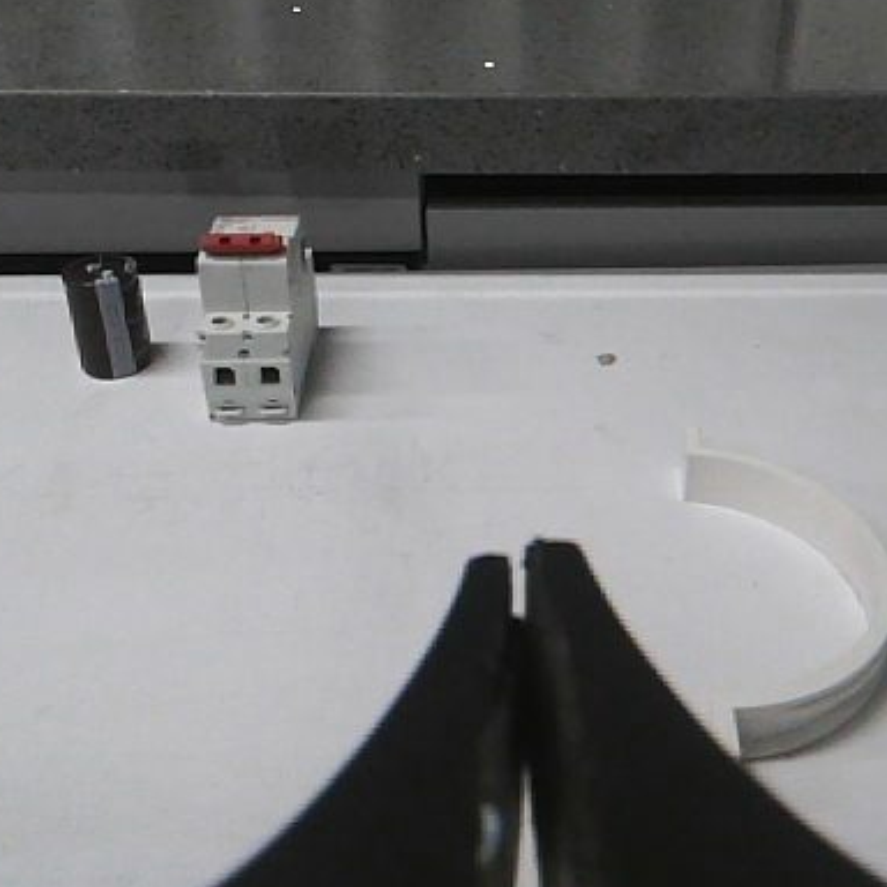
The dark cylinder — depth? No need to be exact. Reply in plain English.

Roughly 47 cm from the viewpoint.

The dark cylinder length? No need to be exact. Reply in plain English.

5 cm.

